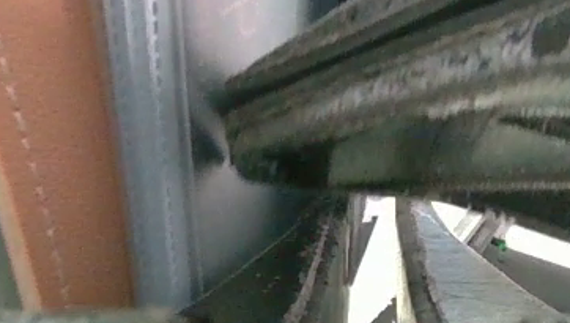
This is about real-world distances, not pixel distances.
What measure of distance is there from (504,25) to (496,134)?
0.058ft

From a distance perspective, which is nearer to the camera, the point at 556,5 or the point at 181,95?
the point at 556,5

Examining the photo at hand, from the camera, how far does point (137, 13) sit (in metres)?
0.075

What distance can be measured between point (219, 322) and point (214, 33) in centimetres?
3.5

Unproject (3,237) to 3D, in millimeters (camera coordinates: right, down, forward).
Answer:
(-31, 8, 81)

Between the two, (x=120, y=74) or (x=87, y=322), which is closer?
(x=87, y=322)

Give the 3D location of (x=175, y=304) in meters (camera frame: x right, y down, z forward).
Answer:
(-0.015, 0.020, 0.101)

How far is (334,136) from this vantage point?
0.246ft

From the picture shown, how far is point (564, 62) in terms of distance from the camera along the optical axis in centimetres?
5.7

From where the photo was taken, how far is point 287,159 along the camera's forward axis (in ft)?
0.271

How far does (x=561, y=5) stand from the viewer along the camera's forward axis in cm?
5.7

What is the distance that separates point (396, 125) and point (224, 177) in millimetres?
35

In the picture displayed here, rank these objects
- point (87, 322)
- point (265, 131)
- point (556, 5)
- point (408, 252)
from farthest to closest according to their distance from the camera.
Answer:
point (408, 252)
point (265, 131)
point (556, 5)
point (87, 322)

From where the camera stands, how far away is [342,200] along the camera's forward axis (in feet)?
0.428

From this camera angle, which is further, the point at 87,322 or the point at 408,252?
the point at 408,252

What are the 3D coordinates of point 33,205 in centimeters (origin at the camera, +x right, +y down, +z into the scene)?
(-2.6, 0.5, 7.7)

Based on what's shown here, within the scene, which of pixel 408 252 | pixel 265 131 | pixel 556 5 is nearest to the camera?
pixel 556 5

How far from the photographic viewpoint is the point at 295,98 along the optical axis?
0.077 metres

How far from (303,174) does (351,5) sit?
0.022m

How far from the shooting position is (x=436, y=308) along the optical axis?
79 mm

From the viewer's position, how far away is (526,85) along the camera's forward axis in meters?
0.061

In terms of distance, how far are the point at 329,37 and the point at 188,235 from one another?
3.8 cm
